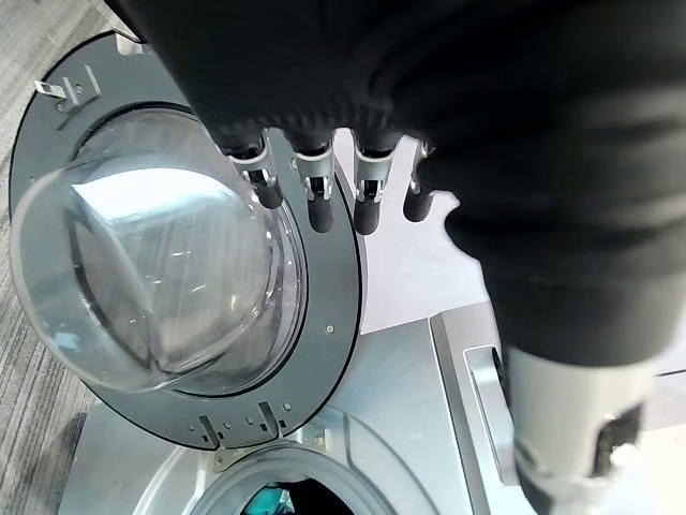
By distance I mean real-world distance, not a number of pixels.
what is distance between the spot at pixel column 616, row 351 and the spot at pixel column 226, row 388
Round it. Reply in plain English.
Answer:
About 39 centimetres.
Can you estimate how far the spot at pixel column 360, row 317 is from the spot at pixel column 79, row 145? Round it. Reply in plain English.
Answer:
approx 32 centimetres
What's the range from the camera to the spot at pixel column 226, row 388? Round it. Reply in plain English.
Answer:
The depth is 39 centimetres.
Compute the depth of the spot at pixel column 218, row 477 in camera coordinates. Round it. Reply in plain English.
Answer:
The camera is 43 centimetres from the spot at pixel column 218, row 477.
